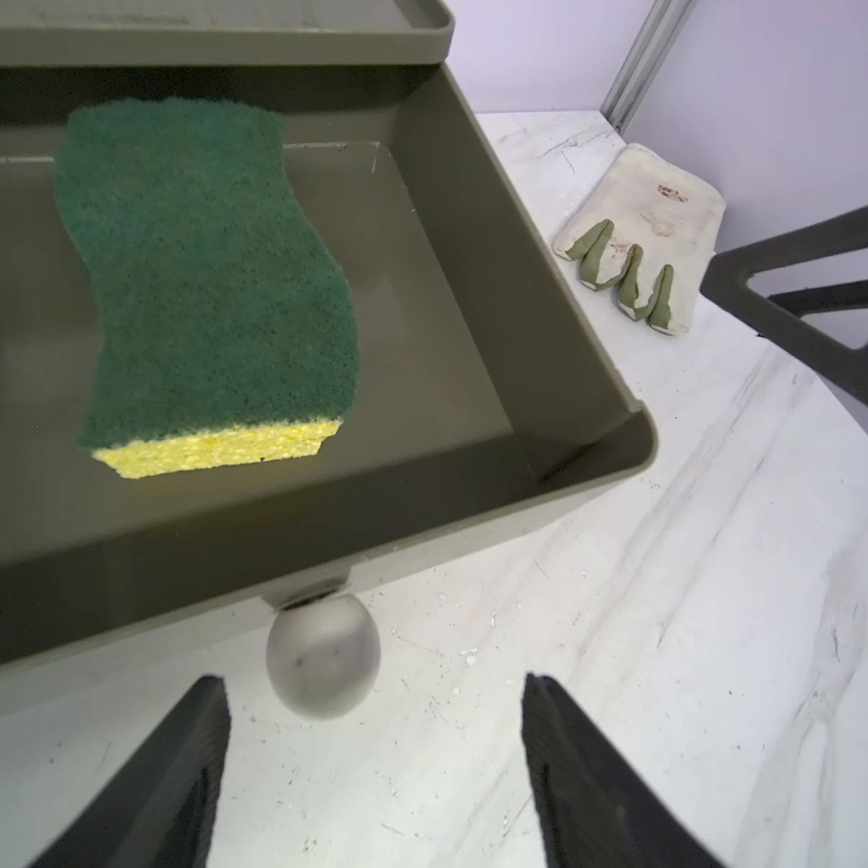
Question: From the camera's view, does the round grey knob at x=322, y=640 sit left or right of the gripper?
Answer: left

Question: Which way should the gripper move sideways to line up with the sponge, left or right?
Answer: left

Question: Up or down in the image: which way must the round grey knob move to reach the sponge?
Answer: up

